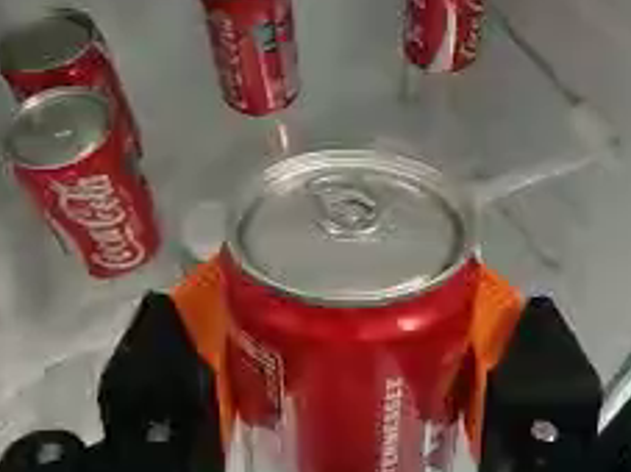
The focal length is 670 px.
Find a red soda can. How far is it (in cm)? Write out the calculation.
Position in the image: (248, 4)
Edge pixels: (209, 40), (294, 21)
Apparent span = √((294 - 209)² + (40 - 21)²) = 87 px
Actual span ≈ 5.4 cm
Depth = focal length · actual span / apparent span = 670 · 5.4 / 87 = 41.6 cm
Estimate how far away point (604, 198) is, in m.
0.467
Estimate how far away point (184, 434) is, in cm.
12.5
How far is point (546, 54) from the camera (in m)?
0.473
